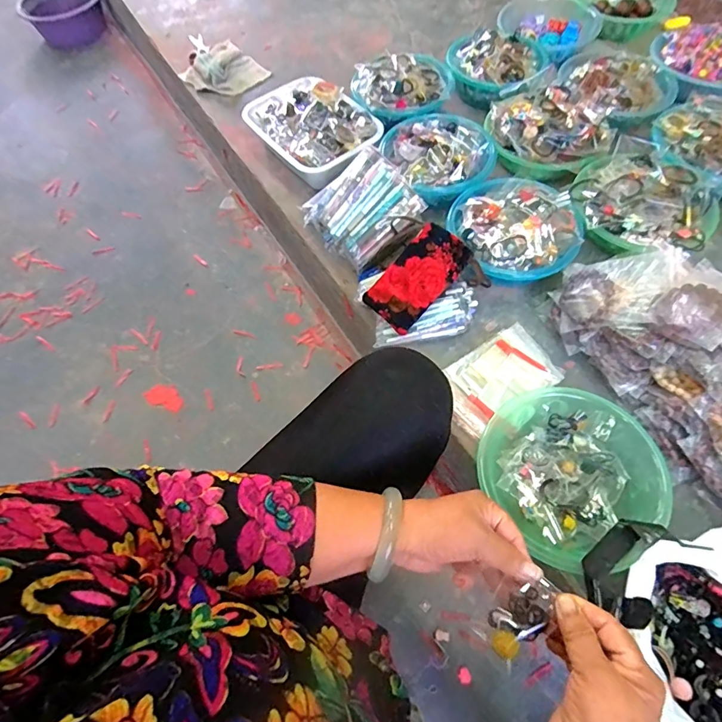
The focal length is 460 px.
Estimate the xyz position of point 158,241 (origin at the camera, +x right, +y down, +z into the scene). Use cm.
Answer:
(-53.2, -31.3, 119.9)

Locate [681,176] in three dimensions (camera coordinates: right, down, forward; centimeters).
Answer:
(56.9, -32.8, 81.1)

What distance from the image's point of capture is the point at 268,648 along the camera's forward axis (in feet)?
0.833

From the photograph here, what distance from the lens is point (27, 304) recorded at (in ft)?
3.640

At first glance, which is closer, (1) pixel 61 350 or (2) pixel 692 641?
(2) pixel 692 641

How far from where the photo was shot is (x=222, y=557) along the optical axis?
1.104ft

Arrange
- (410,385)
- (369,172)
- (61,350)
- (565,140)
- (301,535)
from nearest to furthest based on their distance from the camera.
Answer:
(301,535), (410,385), (369,172), (565,140), (61,350)

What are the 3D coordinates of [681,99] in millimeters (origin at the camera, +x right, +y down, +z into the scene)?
(674, -548, 959)

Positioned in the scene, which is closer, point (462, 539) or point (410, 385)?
point (462, 539)

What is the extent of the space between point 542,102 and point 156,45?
1.088 m

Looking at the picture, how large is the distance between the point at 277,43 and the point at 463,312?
1.018 meters

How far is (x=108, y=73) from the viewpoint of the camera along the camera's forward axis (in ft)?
5.007

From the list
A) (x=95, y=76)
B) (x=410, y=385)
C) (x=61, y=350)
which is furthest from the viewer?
(x=95, y=76)

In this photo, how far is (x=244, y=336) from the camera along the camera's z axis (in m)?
1.022

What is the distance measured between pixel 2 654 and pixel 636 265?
2.665ft

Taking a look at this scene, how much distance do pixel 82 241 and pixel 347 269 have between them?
2.705ft

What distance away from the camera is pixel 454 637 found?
2.404 feet

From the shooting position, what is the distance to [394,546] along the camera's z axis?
0.360 metres

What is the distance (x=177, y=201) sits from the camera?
1.259 meters

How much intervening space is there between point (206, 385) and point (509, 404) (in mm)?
629

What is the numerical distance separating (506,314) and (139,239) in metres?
0.965

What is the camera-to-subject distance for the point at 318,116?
37.59 inches

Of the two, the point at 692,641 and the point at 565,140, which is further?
the point at 565,140
